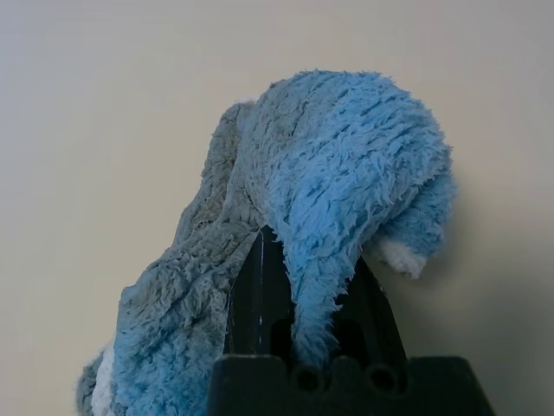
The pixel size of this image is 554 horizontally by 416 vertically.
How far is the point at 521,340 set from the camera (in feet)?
0.387

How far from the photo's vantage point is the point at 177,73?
227 mm

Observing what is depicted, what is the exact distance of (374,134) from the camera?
0.288 ft

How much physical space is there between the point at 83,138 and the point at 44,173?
0.108 ft

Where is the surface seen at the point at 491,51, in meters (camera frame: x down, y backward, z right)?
(-0.080, -0.173, 0.112)

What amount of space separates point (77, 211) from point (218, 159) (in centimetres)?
10.7

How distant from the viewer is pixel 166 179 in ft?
0.617

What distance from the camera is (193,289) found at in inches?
4.14

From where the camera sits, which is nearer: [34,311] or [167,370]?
[167,370]

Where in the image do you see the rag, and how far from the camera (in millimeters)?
[347,165], 85 millimeters

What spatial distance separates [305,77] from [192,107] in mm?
117

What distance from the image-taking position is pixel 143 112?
0.715 feet

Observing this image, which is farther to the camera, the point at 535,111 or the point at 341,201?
the point at 535,111

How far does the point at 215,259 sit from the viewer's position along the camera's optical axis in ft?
0.367

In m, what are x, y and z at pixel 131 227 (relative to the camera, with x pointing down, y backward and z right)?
(0.010, -0.179, -0.075)

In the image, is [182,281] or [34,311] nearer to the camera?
[182,281]

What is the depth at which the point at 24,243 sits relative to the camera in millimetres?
193

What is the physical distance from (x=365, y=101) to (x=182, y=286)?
0.248 ft
